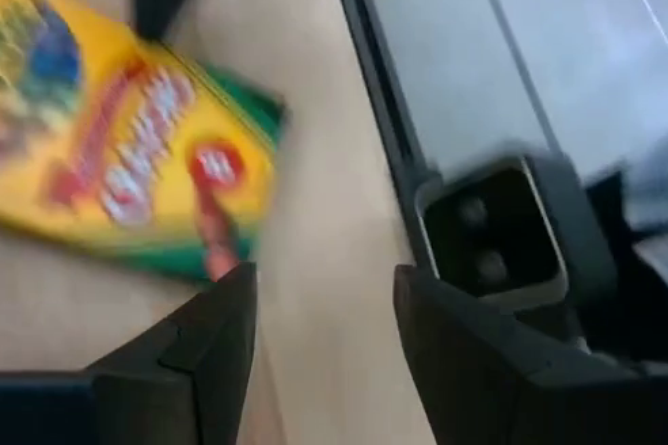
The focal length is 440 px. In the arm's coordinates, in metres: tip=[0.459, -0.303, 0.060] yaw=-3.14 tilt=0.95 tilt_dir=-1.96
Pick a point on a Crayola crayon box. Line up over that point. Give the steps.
Crayola crayon box: at (35, 120)
Spot straight below the gripper: (272, 310)
Gap right in the picture ≈ -0.074 m
Gap up in the picture ≈ 0.037 m
Picture right, in the arm's axes = (cos(yaw), sin(yaw)) = (cos(-3.14), sin(-3.14)) = (-1.000, -0.002)
Picture up, in the arm's axes = (-sin(yaw), cos(yaw)) = (0.002, -1.000)
Move = gap right · picture right + gap up · picture up = -0.074 · (-1.000, -0.002) + 0.037 · (0.002, -1.000) = (0.074, -0.037) m
Target = tip + move = (0.459, -0.303) + (0.074, -0.037) = (0.533, -0.340) m
Length of the move = √(0.074² + (-0.037)²) = 0.083 m
Lined up before moving (within 0.02 m)? 0.083 ≥ 0.02, so no
